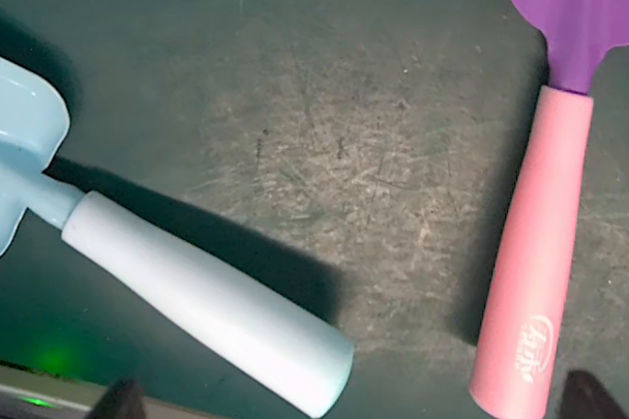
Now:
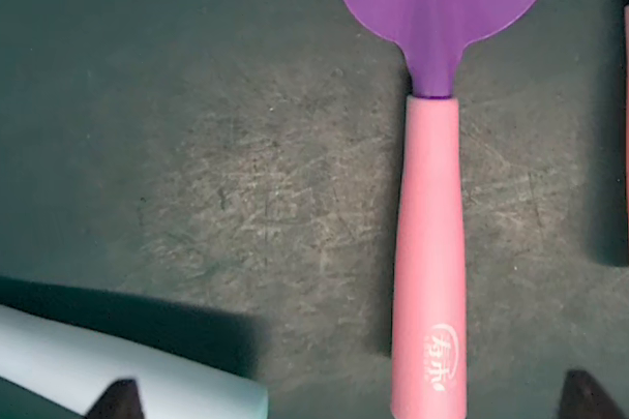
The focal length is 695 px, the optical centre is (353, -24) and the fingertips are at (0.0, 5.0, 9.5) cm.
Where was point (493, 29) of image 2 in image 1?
out of view
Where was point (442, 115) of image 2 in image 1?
[576, 110]
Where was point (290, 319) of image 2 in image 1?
[380, 281]
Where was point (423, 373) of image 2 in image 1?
[513, 360]
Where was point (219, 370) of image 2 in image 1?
[310, 313]
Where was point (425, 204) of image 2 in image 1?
[543, 195]
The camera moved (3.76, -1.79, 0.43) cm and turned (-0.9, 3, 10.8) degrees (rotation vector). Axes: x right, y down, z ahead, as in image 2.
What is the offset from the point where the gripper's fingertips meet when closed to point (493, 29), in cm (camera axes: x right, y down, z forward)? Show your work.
Same point in image 1: out of view, so can't triangulate
Depth ≈ 22.4 cm
Right of the camera = (x - centre x) * depth / focal length = (493 - 353) * 22.4 / 695 = 4.5 cm
Down from the camera = (y - centre y) * depth / focal length = (29 - (-24)) * 22.4 / 695 = 1.7 cm
From the fingertips = (right, down, depth) - fingertips = (4.5, 1.7, 22.4) - (0.0, 5.0, 9.5) = (4.5, -3.3, 12.9) cm
Between the fingers? no
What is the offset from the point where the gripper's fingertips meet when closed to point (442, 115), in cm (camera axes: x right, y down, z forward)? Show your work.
Same point in image 1: (576, 110)
Lens distortion: small
Without the rotation = (576, 110) rotated by (0.9, -3, -10.8) degrees = (556, 57)
Parallax in x = 556 - 442 = 114 px
Pixels from centre = 556 - 353 = 203 px
Depth = (focal length * move right - pixels from centre * move ahead) / parallax = (695 * 3.76 - 203 * 0.43) / 114 = (2613.2 - 87.29) / 114 = 2525.91 / 114 = 22.2 cm
Right of the camera ≈ 2.8 cm
Down from the camera ≈ 4.1 cm
From the fingertips = (right, down, depth) - fingertips = (2.8, 4.1, 22.2) - (0.0, 5.0, 9.5) = (2.8, -0.9, 12.7) cm
Between the fingers? no
